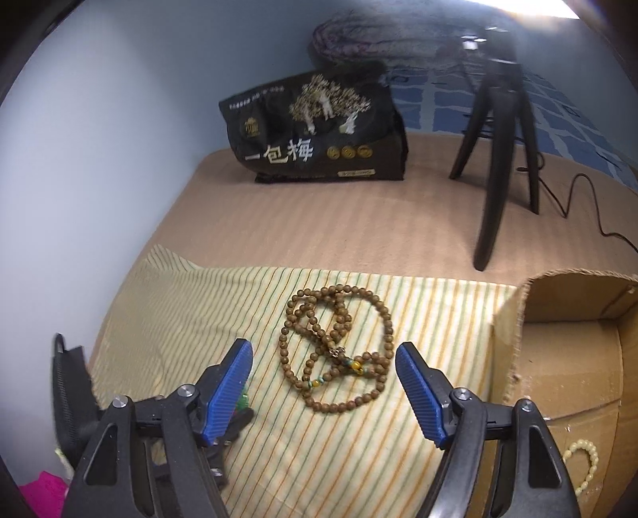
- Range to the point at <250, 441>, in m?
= 0.166
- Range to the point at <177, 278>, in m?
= 0.300
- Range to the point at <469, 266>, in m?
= 0.193
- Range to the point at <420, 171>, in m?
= 0.274
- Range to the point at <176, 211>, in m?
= 0.415
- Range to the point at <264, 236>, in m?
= 0.289
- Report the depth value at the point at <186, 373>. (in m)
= 0.218
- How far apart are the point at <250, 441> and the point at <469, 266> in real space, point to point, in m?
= 0.244
